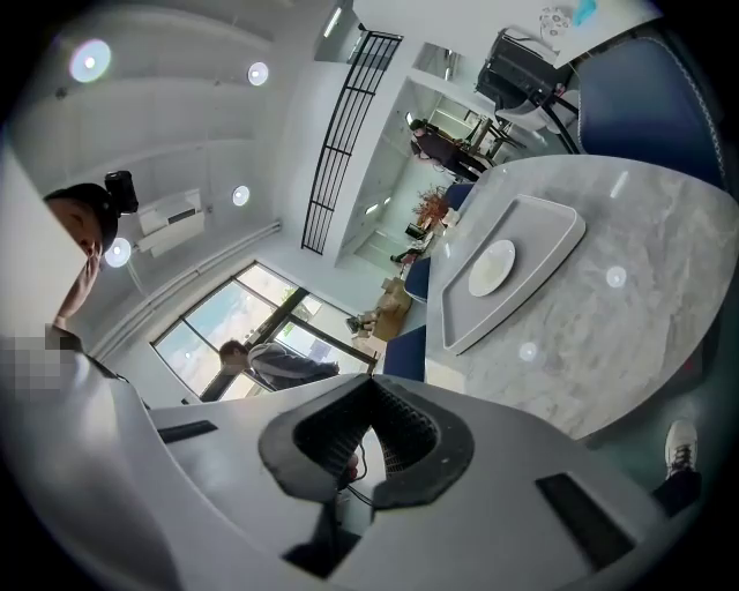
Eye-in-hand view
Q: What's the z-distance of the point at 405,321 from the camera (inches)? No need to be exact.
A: 143
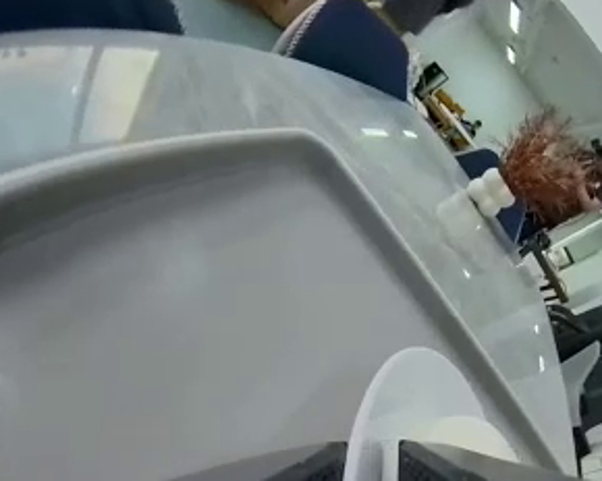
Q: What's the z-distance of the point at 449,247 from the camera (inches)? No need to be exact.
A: 13
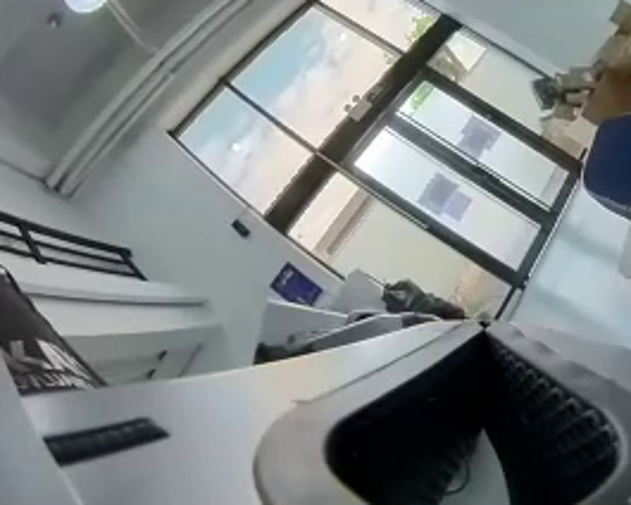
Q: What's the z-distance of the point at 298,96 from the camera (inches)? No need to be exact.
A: 160
